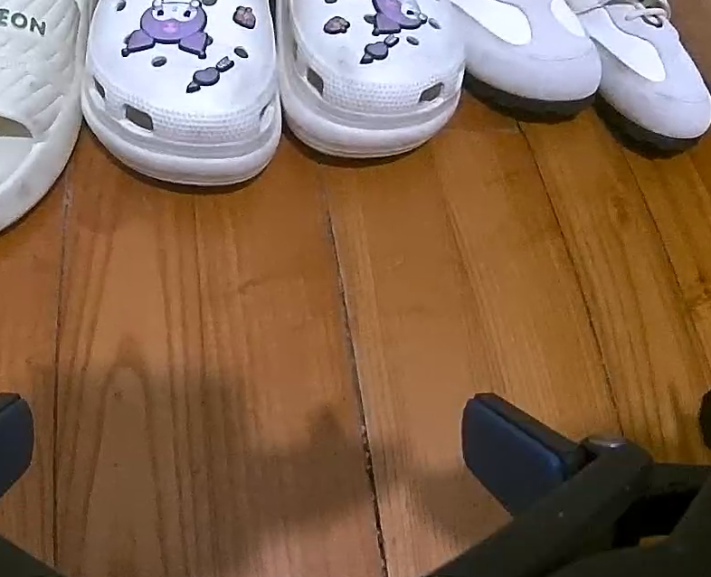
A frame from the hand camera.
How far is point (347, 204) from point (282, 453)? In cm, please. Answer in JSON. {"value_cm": 14.0}
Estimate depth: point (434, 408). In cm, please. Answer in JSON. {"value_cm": 31.3}
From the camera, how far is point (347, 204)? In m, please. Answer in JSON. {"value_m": 0.360}
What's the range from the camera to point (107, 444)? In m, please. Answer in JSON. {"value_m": 0.273}
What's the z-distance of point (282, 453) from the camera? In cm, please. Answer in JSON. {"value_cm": 28.9}
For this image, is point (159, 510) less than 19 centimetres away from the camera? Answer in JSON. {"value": false}
